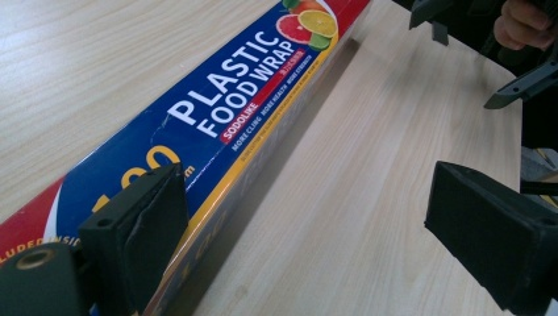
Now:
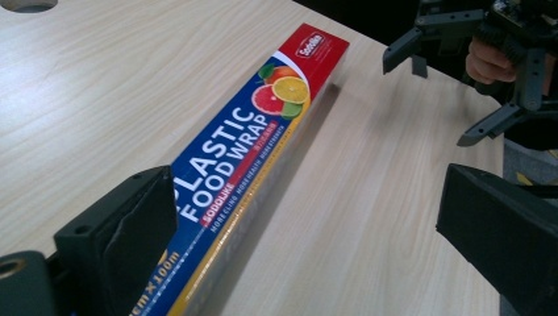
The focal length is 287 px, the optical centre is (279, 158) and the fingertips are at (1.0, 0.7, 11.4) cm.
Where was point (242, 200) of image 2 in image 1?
[267, 123]
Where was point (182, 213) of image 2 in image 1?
[199, 128]
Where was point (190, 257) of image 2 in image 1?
[209, 171]
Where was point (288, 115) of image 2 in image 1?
[316, 46]
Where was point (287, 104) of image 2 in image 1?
[315, 35]
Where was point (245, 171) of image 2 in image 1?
[270, 93]
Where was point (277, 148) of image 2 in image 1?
[304, 76]
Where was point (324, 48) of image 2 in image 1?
out of view
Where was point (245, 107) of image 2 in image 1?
[269, 32]
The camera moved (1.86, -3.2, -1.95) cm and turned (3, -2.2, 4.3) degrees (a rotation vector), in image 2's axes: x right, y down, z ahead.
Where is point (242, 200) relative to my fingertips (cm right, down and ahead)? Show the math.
Match in image 1: (267, 123)
Lens distortion: small
Corrected for the turn = (267, 123) rotated by (-3, 2.2, -4.3) degrees = (276, 139)
Shift in y = 139 - 200 = -61 px
Pixels from centre = 139 - 158 = -19 px
Depth = (focal length * move down - pixels from centre * move ahead) / shift = (287 * (-3.2) - (-19) * (-1.95)) / (-61) = (-918.4 - 37.05) / (-61) = -955.45 / (-61) = 15.7 cm
Right of the camera = (x - centre x) * depth / focal length = (242 - 279) * 15.7 / 287 = -2.0 cm
Down from the camera = (y - centre y) * depth / focal length = (200 - 158) * 15.7 / 287 = 2.3 cm
From the fingertips = (right, down, depth) - fingertips = (-2.0, 2.3, 15.7) - (1.0, 0.7, 11.4) = (-3.0, 1.6, 4.3) cm
Would closing now pinch that exact spot? no
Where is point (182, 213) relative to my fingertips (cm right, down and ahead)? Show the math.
Match in image 1: (199, 128)
Lens distortion: small
Corrected for the turn = (199, 128) rotated by (-3, 2.2, -4.3) degrees = (210, 149)
Shift in y = 149 - 213 = -64 px
Pixels from centre = 149 - 158 = -9 px
Depth = (focal length * move down - pixels from centre * move ahead) / shift = (287 * (-3.2) - (-9) * (-1.95)) / (-64) = (-918.4 - 17.55) / (-64) = -935.95 / (-64) = 14.6 cm
Right of the camera = (x - centre x) * depth / focal length = (182 - 279) * 14.6 / 287 = -4.9 cm
Down from the camera = (y - centre y) * depth / focal length = (213 - 158) * 14.6 / 287 = 2.8 cm
From the fingertips = (right, down, depth) - fingertips = (-4.9, 2.8, 14.6) - (1.0, 0.7, 11.4) = (-5.9, 2.1, 3.2) cm
Would closing now pinch that exact spot? no
